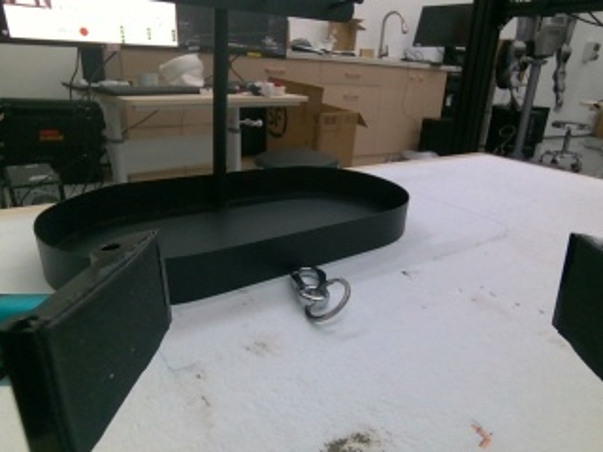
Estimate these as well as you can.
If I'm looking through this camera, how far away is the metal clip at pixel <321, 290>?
25cm or so.
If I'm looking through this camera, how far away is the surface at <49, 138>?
234cm or so.
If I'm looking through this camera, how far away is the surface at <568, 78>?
391cm or so.
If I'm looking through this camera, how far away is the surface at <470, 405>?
17cm or so.
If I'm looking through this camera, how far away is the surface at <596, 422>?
17cm or so.
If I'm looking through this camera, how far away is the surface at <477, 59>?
141cm or so.
